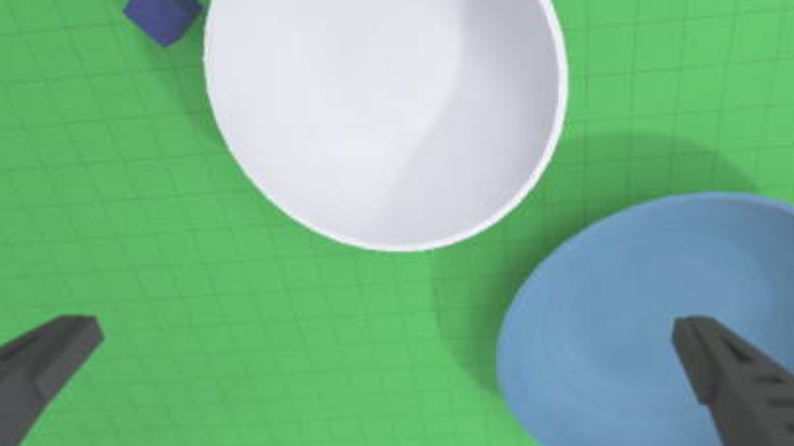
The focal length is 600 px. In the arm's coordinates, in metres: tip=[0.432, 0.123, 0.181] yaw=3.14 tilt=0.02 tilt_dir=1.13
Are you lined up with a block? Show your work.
Block: at (162, 8)
Going straight down, the gripper lands at: (438, 79)
Offset right in the image ≈ -0.106 m
Offset up in the image ≈ 0.032 m
Image right, in the arm's axes = (cos(yaw), sin(yaw)) = (cos(3.14), sin(3.14)) = (-1.000, 0.002)
Image up, in the arm's axes = (-sin(yaw), cos(yaw)) = (-0.002, -1.000)
Move = offset right × image right + offset up × image up = -0.106 × (-1.000, 0.002) + 0.032 × (-0.002, -1.000) = (0.106, -0.032) m
Goal = tip + move = (0.432, 0.123) + (0.106, -0.032) = (0.538, 0.091) m
Length of the move = √(0.106² + (-0.032)²) = 0.111 m
Lined up (within 0.02 m)? 0.111 ≥ 0.02, so no
